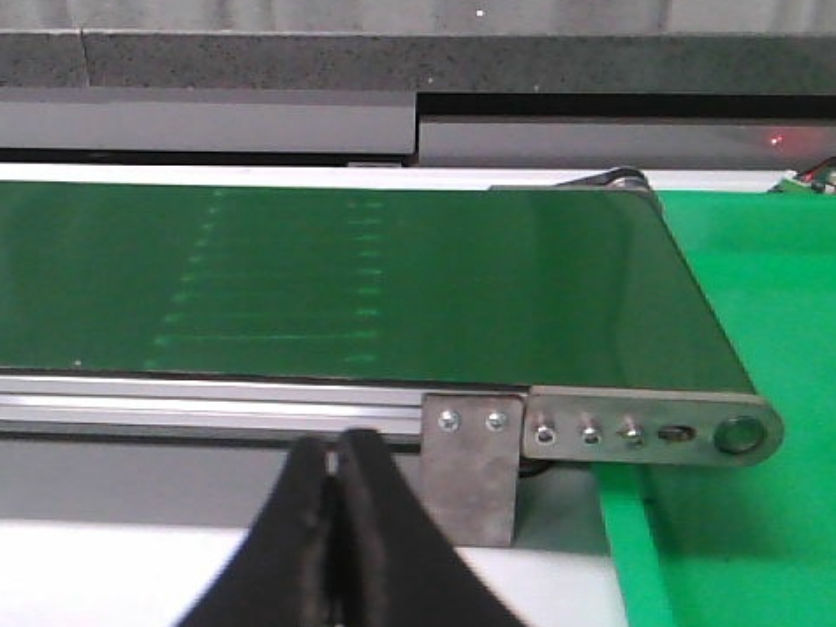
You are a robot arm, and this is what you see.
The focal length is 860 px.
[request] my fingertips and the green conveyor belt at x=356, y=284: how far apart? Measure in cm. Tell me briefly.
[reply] Something like 23.0 cm.
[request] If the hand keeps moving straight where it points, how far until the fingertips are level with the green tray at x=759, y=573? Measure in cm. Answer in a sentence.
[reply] It's 14.0 cm.
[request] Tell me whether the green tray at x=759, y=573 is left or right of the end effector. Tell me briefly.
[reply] Easy: right.
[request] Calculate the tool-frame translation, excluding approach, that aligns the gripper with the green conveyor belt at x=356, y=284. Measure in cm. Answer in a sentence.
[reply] Go 0.9 cm to the right and 5.8 cm down.
